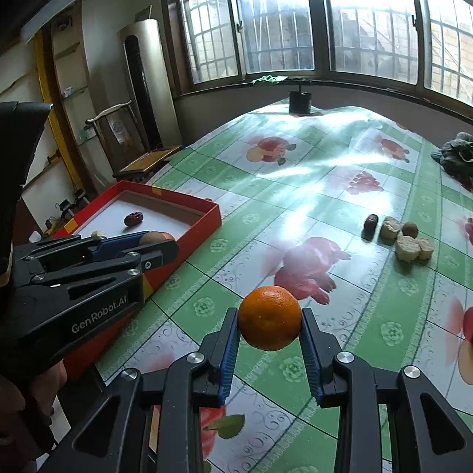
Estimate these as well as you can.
Input: If a plate must go to the left of both the brown round fruit seen at (409, 229) and the small orange seen at (270, 314) in the image, which one must it go beside, the small orange seen at (270, 314) or the brown round fruit seen at (409, 229)?
Output: the small orange
Input: If the frame were rotated by two half-turns, where would the brown round fruit seen at (409, 229) sit relative to the small orange seen at (270, 314), left or right?
Output: right
Input: In photo terms, if a rope tied to the pale cut fruit chunk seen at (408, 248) is pulled rightwards, does the pale cut fruit chunk move toward the centre or away from the centre?
Output: away from the centre
Input: If this photo were rotated 180 degrees, would the pale cut fruit chunk end up left of centre?
Output: yes
